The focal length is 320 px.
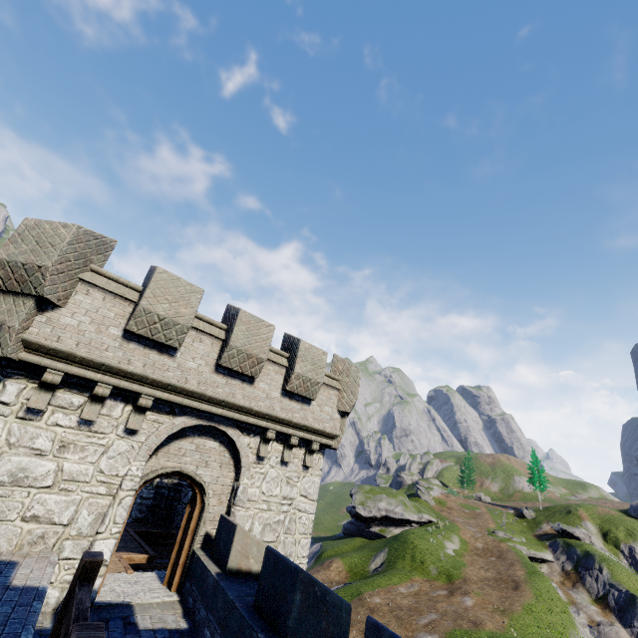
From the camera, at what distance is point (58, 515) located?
686cm

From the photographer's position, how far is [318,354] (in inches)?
457

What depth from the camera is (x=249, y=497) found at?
386 inches

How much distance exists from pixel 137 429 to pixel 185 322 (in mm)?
2901

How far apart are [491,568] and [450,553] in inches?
178

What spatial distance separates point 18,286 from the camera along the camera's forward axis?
6.81 m

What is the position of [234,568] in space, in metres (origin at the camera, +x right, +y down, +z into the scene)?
(-1.95, 5.77, 7.37)

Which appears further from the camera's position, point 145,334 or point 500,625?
point 500,625

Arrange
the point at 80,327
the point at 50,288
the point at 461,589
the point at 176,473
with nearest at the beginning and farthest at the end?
1. the point at 50,288
2. the point at 80,327
3. the point at 176,473
4. the point at 461,589

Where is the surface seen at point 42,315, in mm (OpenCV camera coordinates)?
(-6050, -76, 6977)

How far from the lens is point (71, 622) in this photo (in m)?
1.57

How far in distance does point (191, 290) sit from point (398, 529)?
5383 centimetres

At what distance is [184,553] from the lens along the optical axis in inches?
341

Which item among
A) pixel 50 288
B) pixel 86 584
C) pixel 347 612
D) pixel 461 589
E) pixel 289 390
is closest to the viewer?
pixel 86 584

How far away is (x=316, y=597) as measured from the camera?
5285mm

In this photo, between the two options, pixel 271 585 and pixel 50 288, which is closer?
pixel 271 585

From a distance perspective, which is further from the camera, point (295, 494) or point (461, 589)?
point (461, 589)

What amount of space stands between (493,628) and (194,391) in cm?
3368

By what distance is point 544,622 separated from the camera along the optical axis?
1106 inches

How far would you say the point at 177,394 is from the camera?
8.65 meters

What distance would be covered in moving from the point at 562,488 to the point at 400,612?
75.0 metres

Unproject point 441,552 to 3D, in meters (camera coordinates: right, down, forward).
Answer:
(14.81, 28.35, 38.69)

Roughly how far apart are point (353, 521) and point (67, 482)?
185 ft
